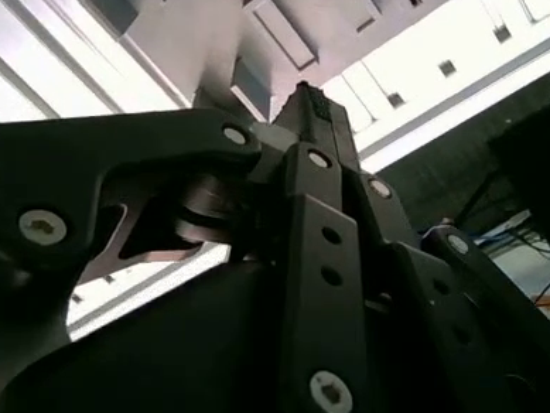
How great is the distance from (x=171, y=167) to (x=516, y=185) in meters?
1.255

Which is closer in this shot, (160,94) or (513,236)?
(160,94)

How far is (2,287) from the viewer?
0.075 meters

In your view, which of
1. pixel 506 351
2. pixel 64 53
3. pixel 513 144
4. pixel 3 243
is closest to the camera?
pixel 3 243

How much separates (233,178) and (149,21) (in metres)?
0.261

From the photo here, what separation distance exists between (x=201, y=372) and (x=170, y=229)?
0.053 meters

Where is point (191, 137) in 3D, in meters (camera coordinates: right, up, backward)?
(-0.016, 0.013, -0.109)

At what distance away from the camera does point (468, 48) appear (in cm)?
35.6

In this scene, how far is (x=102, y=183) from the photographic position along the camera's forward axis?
0.300 ft

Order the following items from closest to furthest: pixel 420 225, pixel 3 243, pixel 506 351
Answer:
pixel 3 243 → pixel 506 351 → pixel 420 225

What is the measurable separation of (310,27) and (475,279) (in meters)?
0.262

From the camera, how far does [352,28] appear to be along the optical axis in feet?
1.118

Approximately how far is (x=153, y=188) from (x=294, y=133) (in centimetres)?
4.9

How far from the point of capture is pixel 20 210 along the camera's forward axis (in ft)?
0.258

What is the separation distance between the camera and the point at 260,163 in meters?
0.121

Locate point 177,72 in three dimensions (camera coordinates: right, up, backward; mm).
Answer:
(-64, 88, -363)

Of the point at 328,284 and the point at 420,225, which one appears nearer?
the point at 328,284

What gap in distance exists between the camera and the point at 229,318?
0.081m

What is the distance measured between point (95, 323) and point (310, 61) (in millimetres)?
319

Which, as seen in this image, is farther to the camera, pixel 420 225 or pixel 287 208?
pixel 420 225

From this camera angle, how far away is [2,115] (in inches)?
15.34

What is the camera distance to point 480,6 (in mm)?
339

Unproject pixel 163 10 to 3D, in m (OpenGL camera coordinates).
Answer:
(-0.069, 0.121, -0.337)
